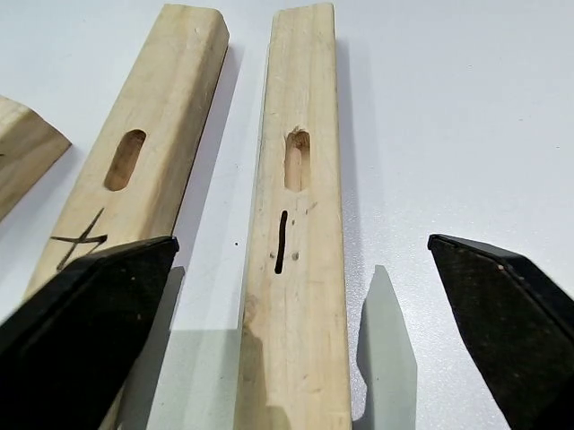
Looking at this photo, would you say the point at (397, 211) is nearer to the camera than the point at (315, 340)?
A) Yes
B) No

B

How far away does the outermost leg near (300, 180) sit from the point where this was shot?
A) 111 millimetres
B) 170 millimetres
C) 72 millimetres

A

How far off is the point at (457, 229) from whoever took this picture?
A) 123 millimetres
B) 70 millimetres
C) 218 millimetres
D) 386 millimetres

A

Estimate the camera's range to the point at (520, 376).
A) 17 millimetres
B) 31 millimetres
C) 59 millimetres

C

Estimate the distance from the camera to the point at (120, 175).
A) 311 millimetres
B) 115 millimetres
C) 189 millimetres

B

